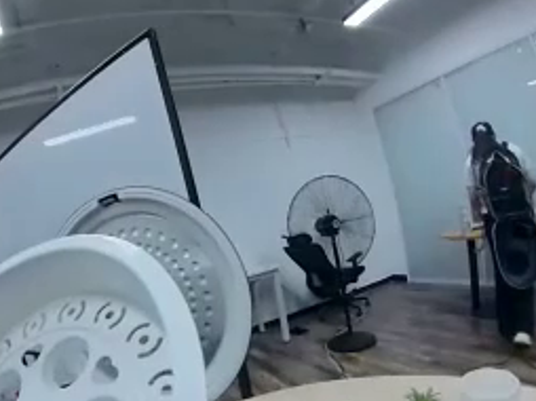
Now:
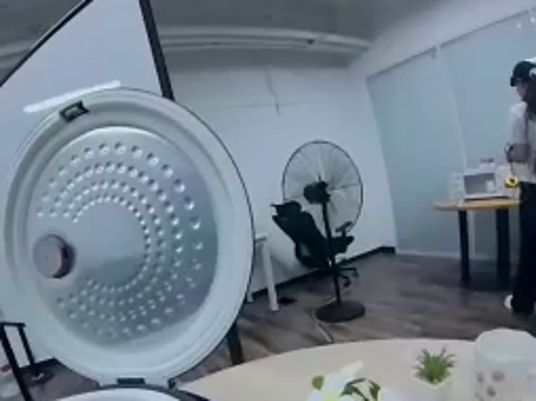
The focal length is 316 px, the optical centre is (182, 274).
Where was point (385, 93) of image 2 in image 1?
[392, 124]
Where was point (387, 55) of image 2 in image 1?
[393, 87]
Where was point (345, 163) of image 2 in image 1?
[354, 195]
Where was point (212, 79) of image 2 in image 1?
[224, 115]
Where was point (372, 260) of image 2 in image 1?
[383, 289]
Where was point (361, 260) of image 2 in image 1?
[373, 289]
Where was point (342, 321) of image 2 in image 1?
[354, 352]
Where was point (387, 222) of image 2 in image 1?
[398, 251]
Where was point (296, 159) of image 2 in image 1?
[304, 193]
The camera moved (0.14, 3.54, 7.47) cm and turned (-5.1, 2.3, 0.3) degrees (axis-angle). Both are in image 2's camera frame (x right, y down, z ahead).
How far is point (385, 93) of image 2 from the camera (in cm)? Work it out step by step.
Match in image 1: (392, 124)
Lens distortion: too large to triangulate
Depth by eye ≈ 331.8 cm
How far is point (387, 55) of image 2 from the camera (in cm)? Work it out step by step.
Match in image 1: (393, 87)
Lens distortion: too large to triangulate
Depth by eye ≈ 306.7 cm
